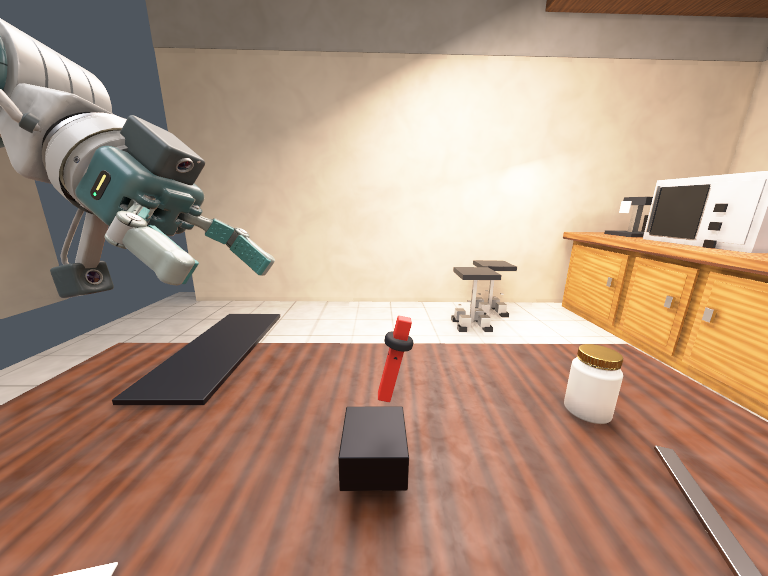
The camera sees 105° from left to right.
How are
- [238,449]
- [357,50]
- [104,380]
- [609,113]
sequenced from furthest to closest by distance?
[609,113] → [357,50] → [104,380] → [238,449]

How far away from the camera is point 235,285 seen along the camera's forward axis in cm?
368.5

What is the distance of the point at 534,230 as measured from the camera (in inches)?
140.63

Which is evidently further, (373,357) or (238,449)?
(373,357)

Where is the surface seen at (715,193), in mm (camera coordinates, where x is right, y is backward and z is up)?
(2434, -2171, 694)

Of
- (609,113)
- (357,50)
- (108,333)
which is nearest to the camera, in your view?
(108,333)

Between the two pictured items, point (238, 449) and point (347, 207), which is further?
point (347, 207)

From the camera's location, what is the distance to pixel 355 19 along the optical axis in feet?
9.712

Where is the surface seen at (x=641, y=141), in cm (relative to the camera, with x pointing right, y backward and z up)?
(289.7, -332.6, 164.8)

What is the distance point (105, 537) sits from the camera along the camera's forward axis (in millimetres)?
356

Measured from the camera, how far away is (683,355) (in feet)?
7.274

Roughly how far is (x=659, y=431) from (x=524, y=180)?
11.270 feet

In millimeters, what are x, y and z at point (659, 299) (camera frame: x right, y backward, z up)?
(2197, -2358, -92)

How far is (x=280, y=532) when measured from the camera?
364 mm

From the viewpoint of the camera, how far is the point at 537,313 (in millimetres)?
3431

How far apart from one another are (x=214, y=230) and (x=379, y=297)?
11.606ft

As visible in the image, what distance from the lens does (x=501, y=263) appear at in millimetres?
3288

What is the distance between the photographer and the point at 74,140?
17.2cm

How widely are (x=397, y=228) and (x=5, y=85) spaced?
3.427 meters

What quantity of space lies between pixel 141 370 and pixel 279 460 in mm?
489

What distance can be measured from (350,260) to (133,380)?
301.2 cm

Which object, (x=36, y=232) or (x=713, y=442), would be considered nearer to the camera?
(x=713, y=442)

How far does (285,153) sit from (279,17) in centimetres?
124.7
